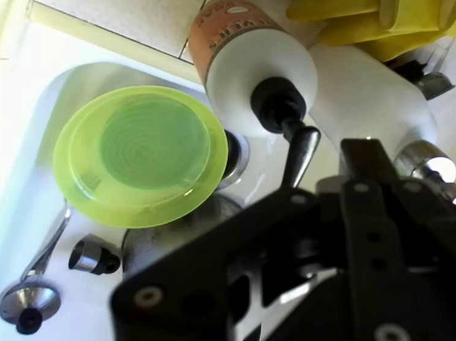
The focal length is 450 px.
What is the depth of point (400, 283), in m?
0.082
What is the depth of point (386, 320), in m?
0.071
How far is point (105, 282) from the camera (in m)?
0.640
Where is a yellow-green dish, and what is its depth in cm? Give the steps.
Pixel: (140, 155)
Opposite edges: (54, 173), (226, 140)
Apparent span = sqrt((226 - 54)**2 + (173 - 140)**2) = 175 px
Physical span ~ 18.6 cm
Depth = focal length * physical span / apparent span = 450 * 18.6 / 175 = 47.8 cm
